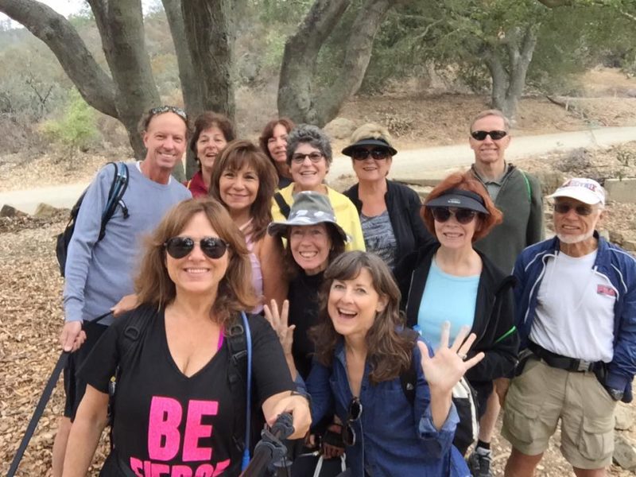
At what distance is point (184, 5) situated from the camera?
15.1 ft

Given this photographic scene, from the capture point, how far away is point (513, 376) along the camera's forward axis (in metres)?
2.96

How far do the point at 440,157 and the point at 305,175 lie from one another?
44.9ft

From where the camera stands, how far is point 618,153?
13.6 m

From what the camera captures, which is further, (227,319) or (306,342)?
(306,342)

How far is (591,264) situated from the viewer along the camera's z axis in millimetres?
2707

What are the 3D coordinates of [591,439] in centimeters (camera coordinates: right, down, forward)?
(143, 105, 280)

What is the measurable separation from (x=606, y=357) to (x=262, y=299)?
5.77ft

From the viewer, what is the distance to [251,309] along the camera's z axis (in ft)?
6.97

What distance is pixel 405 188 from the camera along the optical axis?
3311mm

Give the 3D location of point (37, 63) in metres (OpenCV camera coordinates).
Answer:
(-15.39, -9.63, 29.33)

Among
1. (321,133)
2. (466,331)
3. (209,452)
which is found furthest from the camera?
(321,133)

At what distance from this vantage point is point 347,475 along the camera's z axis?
7.47ft

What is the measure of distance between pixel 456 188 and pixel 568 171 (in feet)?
34.5

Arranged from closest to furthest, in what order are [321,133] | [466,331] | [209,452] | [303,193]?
[209,452], [466,331], [303,193], [321,133]

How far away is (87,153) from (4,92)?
6.50 metres

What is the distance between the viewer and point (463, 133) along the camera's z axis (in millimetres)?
19766

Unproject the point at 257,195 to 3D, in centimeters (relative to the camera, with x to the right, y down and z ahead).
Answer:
(-32, -23, 289)

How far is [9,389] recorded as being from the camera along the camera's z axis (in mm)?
4191

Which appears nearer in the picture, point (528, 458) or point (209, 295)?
point (209, 295)

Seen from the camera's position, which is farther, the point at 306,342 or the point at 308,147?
the point at 308,147

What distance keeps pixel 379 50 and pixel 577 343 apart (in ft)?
62.5

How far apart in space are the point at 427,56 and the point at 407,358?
21122 mm
